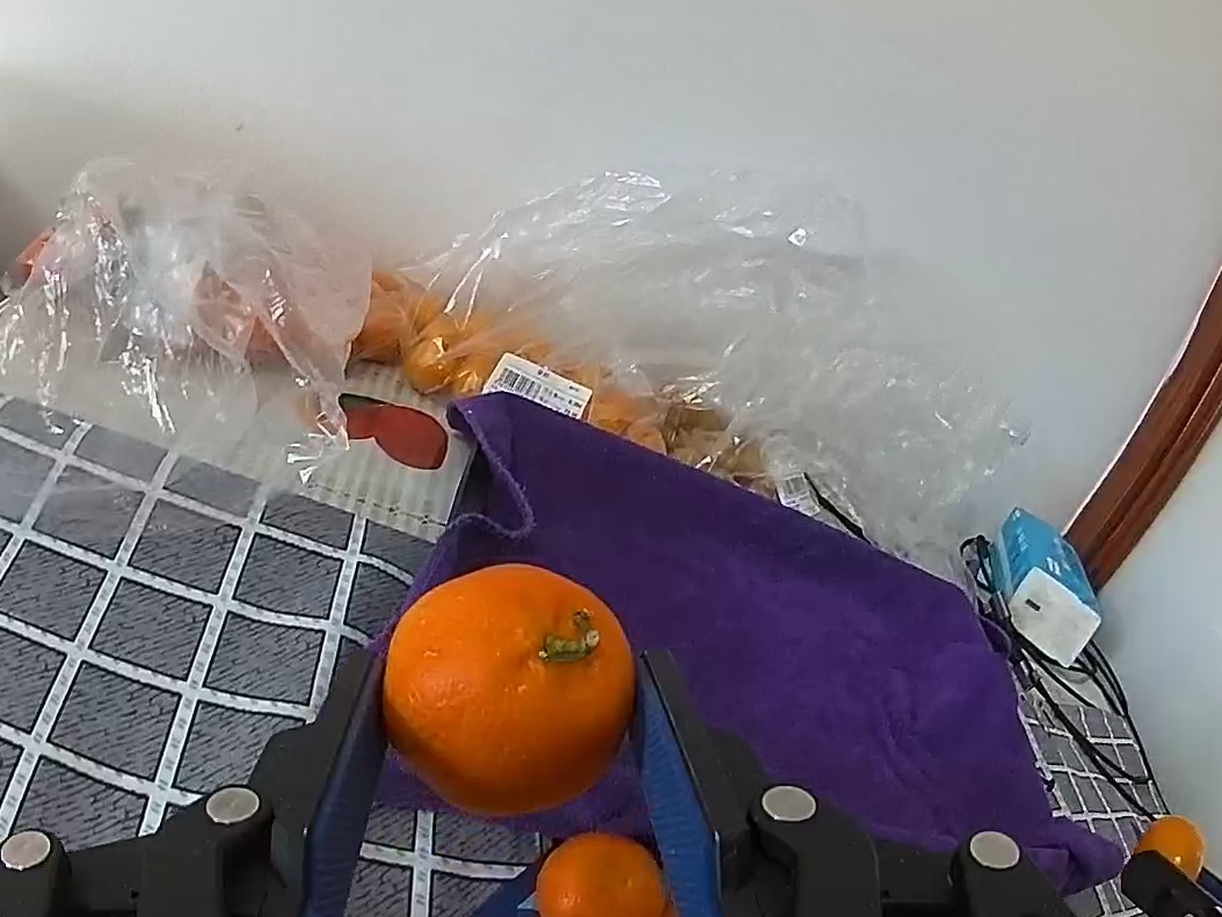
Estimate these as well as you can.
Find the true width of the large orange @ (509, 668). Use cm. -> 3.9 centimetres
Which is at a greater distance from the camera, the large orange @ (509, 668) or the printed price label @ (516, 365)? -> the printed price label
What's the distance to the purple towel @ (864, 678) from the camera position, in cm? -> 33.7 centimetres
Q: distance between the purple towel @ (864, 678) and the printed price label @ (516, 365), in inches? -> 10.3 inches
